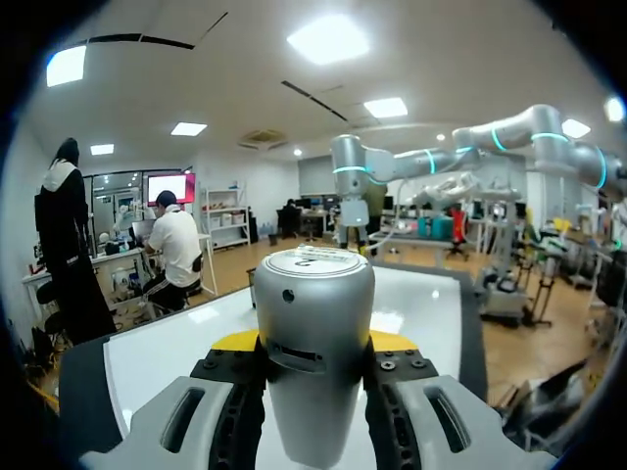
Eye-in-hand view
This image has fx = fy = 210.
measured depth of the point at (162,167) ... 4.2 meters
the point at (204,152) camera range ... 4.2 meters
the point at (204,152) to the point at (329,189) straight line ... 3.7 meters
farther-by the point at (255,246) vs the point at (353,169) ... 4.4 meters
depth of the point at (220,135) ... 3.6 meters
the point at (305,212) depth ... 5.9 meters
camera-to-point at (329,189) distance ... 6.0 meters
